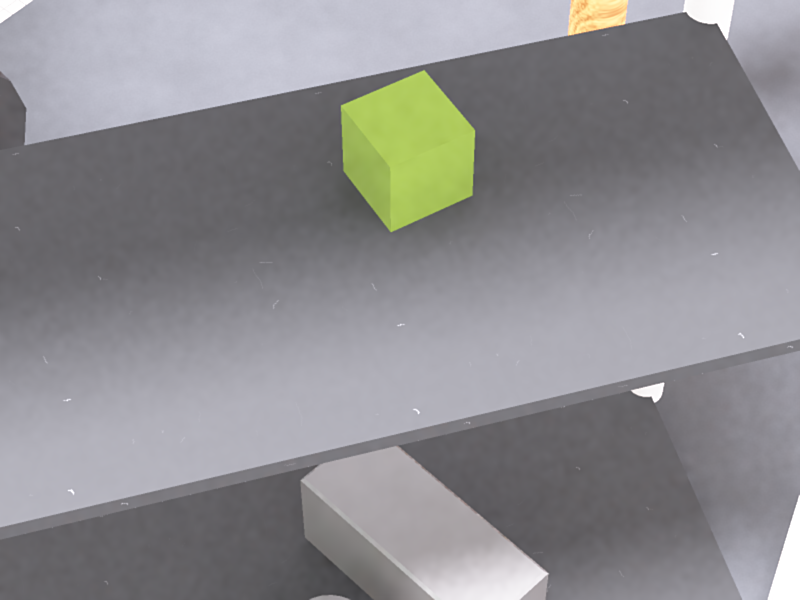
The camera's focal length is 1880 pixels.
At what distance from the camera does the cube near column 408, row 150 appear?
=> roughly 612 millimeters
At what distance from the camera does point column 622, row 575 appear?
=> roughly 823 millimeters
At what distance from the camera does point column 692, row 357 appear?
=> roughly 600 millimeters
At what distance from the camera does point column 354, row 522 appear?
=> roughly 783 millimeters
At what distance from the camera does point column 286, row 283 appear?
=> roughly 620 millimeters
